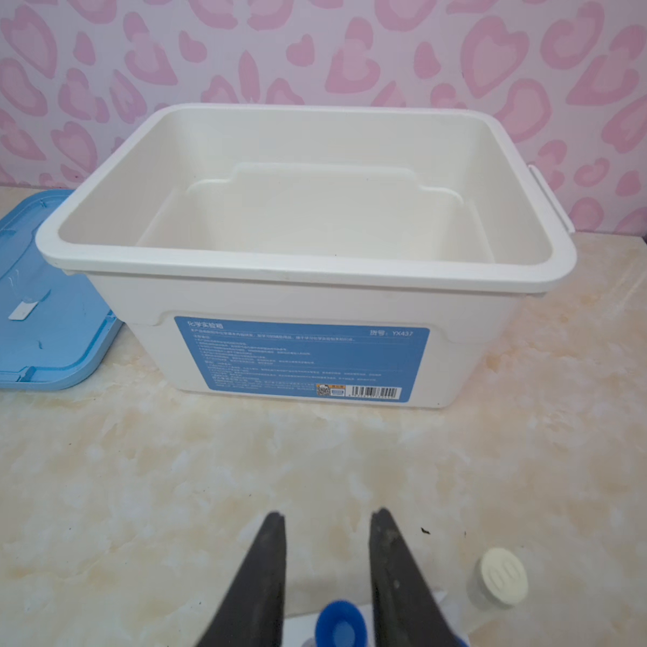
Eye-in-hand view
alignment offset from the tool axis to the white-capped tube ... right 5.9cm, then down 3.3cm
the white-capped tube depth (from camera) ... 11.7cm
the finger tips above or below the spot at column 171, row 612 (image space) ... above
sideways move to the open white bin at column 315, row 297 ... left 0.3cm
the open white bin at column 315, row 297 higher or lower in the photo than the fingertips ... higher
